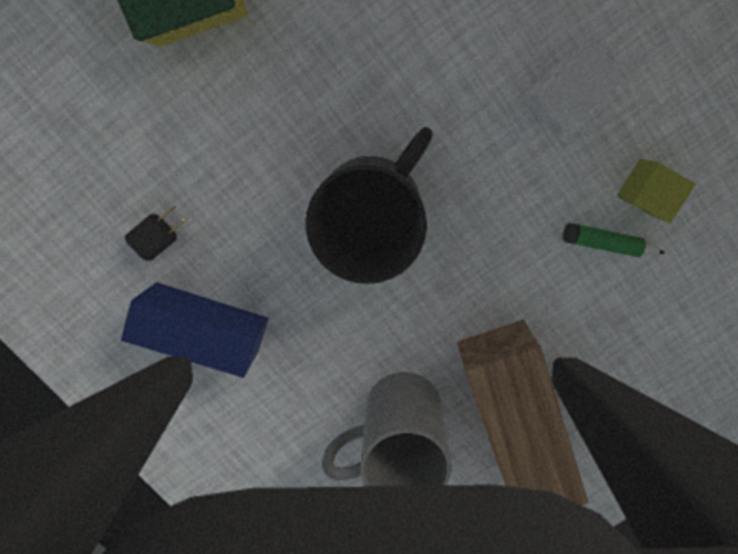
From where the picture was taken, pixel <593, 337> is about 48cm away.
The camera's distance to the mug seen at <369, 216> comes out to 46cm.
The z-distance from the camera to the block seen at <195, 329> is 44cm.
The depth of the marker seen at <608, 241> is 44cm.
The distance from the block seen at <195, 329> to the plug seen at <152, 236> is 8cm.
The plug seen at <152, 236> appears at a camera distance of 45cm.
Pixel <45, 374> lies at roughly 51cm from the camera.
